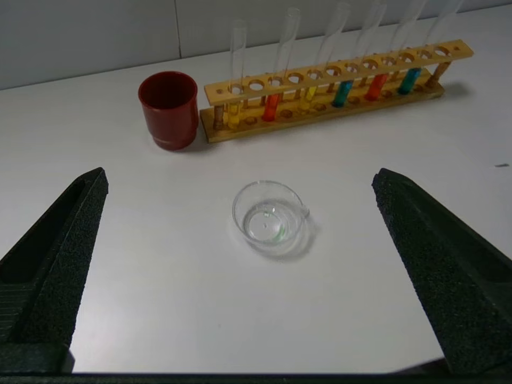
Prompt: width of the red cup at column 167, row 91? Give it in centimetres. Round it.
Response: 7 cm

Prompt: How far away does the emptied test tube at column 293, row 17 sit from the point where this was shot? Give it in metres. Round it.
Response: About 0.62 m from the camera.

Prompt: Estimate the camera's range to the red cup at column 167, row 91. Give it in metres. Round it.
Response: Approximately 0.51 m.

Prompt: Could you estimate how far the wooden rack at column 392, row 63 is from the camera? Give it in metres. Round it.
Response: 0.50 m.

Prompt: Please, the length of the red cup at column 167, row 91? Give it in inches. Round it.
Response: I'd guess 4 in.

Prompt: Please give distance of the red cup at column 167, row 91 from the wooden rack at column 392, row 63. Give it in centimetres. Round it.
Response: They're about 33 cm apart.

